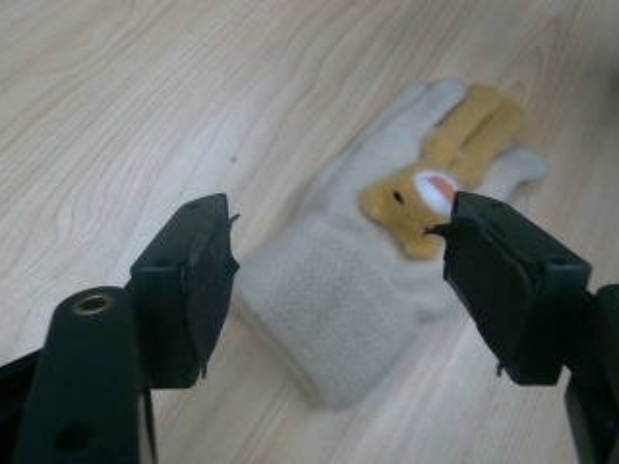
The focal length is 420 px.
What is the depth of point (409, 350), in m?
0.207
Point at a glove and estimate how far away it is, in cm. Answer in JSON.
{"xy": [337, 296], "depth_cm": 16.9}
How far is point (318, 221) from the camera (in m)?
0.180
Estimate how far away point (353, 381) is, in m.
0.171
